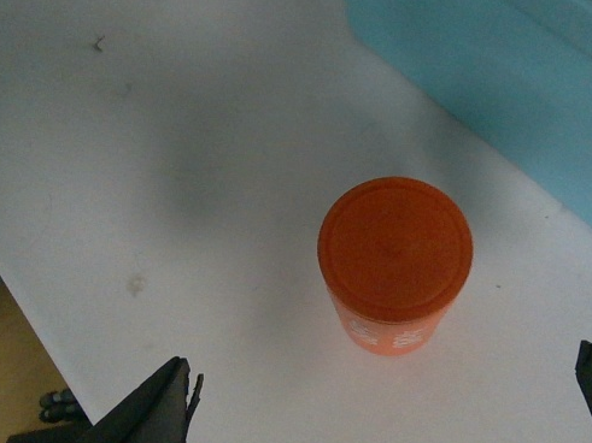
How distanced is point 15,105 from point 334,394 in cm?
25.2

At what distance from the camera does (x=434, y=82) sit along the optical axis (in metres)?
0.239

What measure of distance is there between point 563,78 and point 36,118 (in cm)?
27.6

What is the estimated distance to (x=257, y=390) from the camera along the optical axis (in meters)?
0.212

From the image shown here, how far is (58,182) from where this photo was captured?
272mm

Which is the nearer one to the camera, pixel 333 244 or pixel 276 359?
pixel 333 244

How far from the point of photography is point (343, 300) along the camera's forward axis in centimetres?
14.0

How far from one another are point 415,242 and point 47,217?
207 millimetres

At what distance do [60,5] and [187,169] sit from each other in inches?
6.34

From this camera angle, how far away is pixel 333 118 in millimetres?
264

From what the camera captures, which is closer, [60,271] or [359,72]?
[60,271]

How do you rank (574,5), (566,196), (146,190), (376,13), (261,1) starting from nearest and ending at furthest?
(574,5)
(566,196)
(376,13)
(146,190)
(261,1)

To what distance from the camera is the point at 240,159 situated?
26.1cm

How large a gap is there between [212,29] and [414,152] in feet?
0.485

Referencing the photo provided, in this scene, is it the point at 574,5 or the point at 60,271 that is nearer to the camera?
the point at 574,5

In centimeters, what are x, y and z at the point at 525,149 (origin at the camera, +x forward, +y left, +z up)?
(21.6, -10.5, 3.3)

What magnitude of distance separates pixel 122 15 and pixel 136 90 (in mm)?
64

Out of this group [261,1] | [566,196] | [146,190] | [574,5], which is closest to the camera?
[574,5]

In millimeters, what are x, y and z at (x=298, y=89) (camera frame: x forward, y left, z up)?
(276, -2, 74)

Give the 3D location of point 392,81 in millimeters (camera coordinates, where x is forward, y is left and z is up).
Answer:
(268, -54, 78)

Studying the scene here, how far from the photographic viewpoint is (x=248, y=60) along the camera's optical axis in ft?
0.948

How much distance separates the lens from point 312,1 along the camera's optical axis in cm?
30.1

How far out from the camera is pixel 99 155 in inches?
10.80
